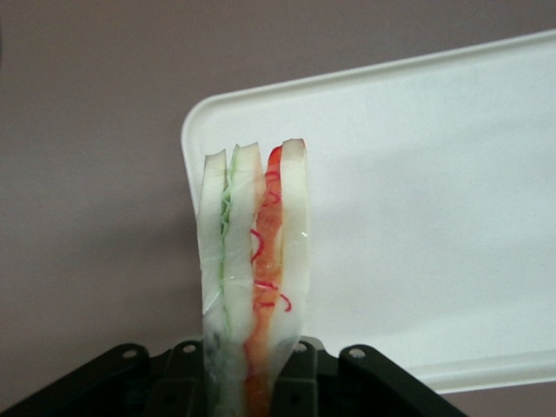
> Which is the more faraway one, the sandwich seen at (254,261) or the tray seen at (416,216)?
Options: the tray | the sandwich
the tray
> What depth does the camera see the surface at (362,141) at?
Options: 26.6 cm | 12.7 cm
26.6 cm
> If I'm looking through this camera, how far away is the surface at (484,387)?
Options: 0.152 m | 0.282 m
0.282 m
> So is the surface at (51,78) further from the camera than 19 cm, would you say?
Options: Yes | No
Yes
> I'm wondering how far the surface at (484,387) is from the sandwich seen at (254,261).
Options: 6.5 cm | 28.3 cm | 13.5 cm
28.3 cm
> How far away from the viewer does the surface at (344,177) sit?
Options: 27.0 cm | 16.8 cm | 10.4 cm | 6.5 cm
27.0 cm
